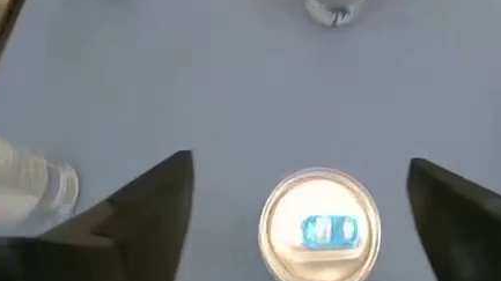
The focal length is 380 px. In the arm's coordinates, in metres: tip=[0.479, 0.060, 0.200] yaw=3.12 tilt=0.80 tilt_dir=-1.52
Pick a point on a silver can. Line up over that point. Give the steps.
Silver can: pixel (318, 226)
Where the gripper would land: (305, 212)
Error right in the picture ≈ 0.005 m
Error up in the picture ≈ -0.007 m
Picture right, in the arm's axes = (cos(yaw), sin(yaw)) = (cos(3.12), sin(3.12)) = (-1.000, 0.022)
Picture up, in the arm's axes = (-sin(yaw), cos(yaw)) = (-0.022, -1.000)
Move = error right * picture right + error up * picture up = 0.005 * (-1.000, 0.022) + (-0.007) * (-0.022, -1.000) = (-0.005, 0.007) m
Target = tip + move = (0.479, 0.060) + (-0.005, 0.007) = (0.474, 0.067) m
Length of the move = sqrt((-0.005)^2 + 0.007^2) = 0.009 m
Already lined up (within 0.02 m)? 0.009 < 0.02, so yes
